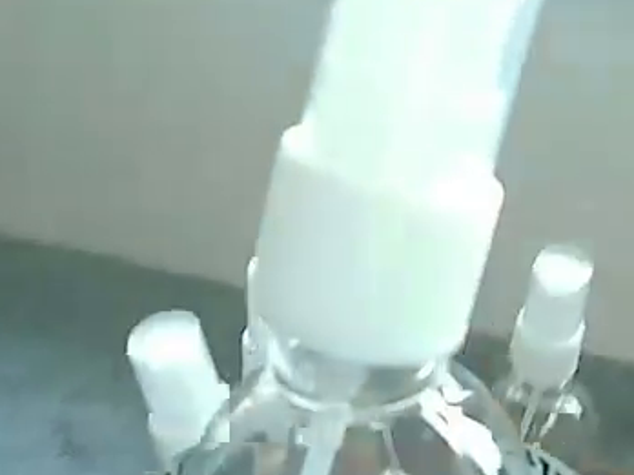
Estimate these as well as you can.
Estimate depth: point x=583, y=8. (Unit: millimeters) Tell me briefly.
The estimated depth of point x=583, y=8 from the camera is 413 mm.
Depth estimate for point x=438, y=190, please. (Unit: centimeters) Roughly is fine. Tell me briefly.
In this image, the depth of point x=438, y=190 is roughly 8 cm.
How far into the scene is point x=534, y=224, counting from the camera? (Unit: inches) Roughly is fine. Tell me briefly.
Point x=534, y=224 is at a depth of 18 in.
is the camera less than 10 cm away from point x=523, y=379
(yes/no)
No
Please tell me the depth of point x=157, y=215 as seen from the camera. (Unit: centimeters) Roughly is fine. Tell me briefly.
Point x=157, y=215 lies at roughly 59 cm from the camera.
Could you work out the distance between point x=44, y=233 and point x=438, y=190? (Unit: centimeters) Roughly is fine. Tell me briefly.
distance from point x=44, y=233 to point x=438, y=190 is roughly 60 cm
